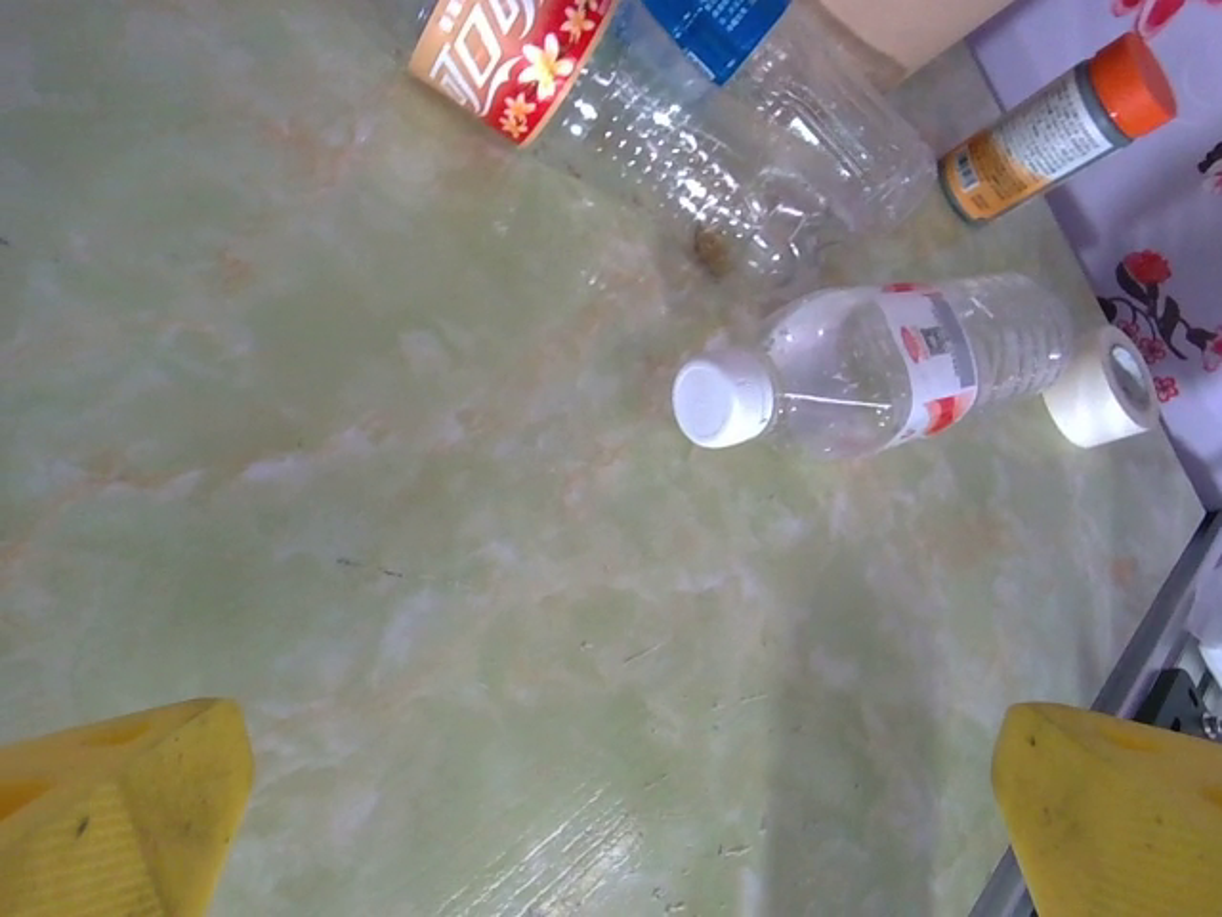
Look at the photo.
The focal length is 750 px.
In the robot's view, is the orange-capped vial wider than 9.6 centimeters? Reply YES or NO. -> NO
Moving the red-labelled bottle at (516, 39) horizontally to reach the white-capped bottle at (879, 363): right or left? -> right
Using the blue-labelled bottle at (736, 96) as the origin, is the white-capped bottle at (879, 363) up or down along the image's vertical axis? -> down
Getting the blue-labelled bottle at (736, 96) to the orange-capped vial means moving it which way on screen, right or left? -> right
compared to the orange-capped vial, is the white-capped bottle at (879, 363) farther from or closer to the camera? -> closer
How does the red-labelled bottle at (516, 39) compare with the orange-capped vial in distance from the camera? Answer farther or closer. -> closer
